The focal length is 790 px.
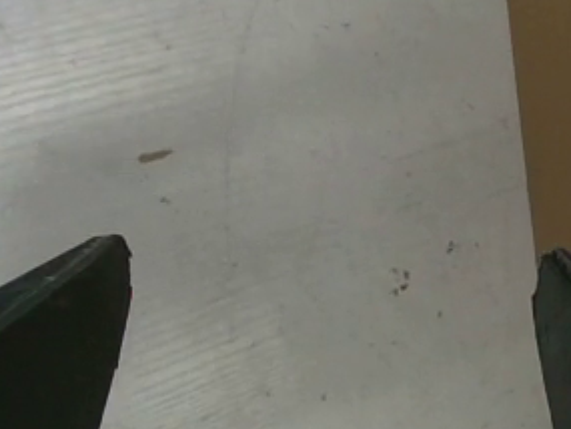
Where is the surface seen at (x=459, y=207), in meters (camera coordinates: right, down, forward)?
(0.074, -0.003, 0.328)

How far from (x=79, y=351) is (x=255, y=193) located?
183mm

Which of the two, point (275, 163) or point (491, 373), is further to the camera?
point (491, 373)

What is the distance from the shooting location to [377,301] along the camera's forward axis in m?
0.324

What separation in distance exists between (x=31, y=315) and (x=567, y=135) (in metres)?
0.226

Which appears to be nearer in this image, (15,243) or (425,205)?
(15,243)

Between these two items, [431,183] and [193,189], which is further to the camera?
[431,183]

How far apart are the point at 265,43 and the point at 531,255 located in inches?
5.80

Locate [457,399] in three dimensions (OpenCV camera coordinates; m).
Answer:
(0.074, 0.079, 0.337)

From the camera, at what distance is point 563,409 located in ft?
0.403

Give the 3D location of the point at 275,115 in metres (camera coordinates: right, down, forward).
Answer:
(-0.004, -0.039, 0.306)

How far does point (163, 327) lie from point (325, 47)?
12.4cm

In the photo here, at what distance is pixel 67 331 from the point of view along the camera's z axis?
0.403ft

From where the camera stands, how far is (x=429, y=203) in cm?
32.5

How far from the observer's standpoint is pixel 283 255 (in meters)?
0.312

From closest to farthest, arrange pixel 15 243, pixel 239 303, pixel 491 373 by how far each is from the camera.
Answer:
pixel 15 243, pixel 239 303, pixel 491 373

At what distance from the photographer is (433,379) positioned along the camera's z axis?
33.4 centimetres

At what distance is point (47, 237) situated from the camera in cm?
29.1

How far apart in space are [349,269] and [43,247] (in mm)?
116

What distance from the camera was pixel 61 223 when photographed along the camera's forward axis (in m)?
0.291

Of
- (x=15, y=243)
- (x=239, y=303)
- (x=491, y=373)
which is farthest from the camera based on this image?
(x=491, y=373)

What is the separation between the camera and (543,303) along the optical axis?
13.7 centimetres

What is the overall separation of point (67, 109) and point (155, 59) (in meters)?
0.036
